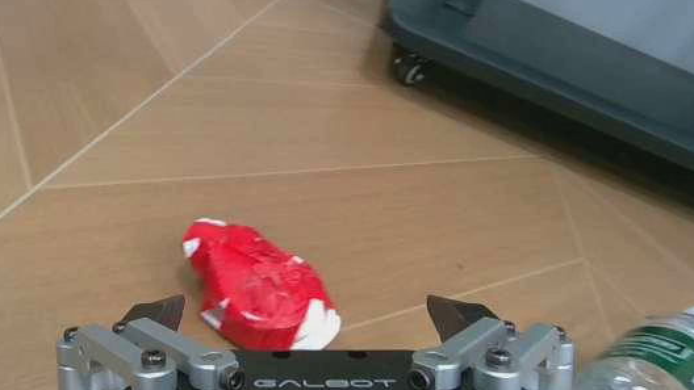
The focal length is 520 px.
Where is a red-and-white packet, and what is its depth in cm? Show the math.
Position in the image: (259, 298)
Edge pixels: (182, 249), (332, 340)
Apparent size = √((332 - 182)² + (340 - 249)²) = 175 px
Actual size ≈ 8.9 cm
Distance from the camera = focal length · actual size / apparent size = 520 · 8.9 / 175 = 26.4 cm
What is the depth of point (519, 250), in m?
0.43
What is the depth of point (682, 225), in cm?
58.3
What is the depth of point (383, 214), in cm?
40.3
